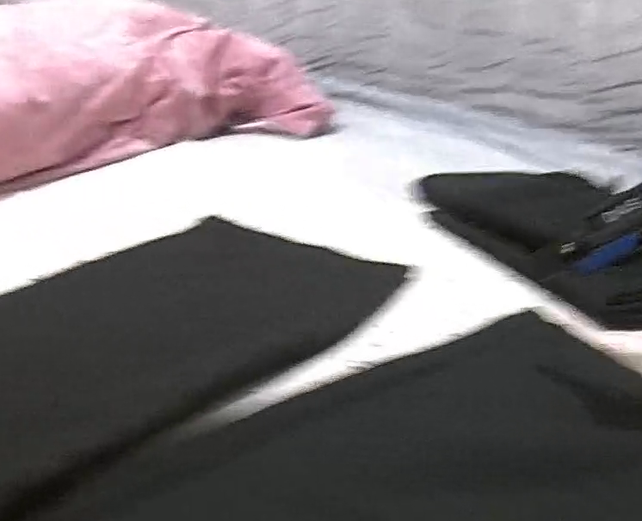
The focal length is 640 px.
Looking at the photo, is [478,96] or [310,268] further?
[478,96]

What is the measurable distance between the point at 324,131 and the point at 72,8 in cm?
45.4

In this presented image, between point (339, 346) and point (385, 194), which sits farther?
point (385, 194)

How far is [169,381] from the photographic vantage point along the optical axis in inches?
13.34

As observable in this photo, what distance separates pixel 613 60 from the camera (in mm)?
1050

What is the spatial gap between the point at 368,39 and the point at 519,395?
1.107 m

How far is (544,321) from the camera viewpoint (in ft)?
1.624

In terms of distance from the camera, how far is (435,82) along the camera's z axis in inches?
49.70

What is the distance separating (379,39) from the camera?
132.6cm

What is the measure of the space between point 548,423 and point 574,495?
64 mm

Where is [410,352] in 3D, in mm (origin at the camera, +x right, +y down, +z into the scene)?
(60, 60, 423)

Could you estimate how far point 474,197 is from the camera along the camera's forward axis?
683mm

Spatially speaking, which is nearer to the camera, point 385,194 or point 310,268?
point 310,268

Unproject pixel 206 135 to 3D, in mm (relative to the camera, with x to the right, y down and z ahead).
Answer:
(-173, -202, 991)

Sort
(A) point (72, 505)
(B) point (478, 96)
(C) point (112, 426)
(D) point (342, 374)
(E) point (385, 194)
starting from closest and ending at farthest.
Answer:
(A) point (72, 505) → (C) point (112, 426) → (D) point (342, 374) → (E) point (385, 194) → (B) point (478, 96)

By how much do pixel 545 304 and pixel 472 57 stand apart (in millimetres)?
816

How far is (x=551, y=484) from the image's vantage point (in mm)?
310

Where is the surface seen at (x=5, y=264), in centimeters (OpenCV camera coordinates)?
(-26.5, -0.5, 49.8)

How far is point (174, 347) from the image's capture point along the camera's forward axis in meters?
0.379

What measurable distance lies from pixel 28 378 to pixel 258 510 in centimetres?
15.5

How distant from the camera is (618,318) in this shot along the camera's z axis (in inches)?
20.20

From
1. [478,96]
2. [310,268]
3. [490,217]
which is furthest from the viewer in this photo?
[478,96]

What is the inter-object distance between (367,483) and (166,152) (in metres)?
0.682
